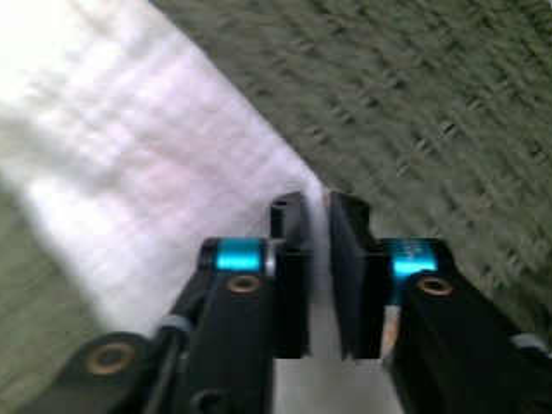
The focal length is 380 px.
Query: Less than 4.9 centimetres between the lens and the white cloth at (x=128, y=173)? True or false?
Result: False.
Query: What is the distance between the camera and pixel (x=325, y=87)? Use cm. Leave out the unit.
Result: 12.3
Query: Distance of pixel (x=468, y=59) from the lens? Use cm. Leave out the unit.
Result: 11.7
Query: Need depth of pixel (x=521, y=130) from the camera. Use cm. Leave out the unit.
Result: 12.0
Query: Would you say pixel (x=426, y=180) lies more than 6.2 centimetres from where the camera is? True or false?
Result: True.
Query: What distance is pixel (x=476, y=116) from the camera at? Use cm. Leave out the unit.
Result: 12.0
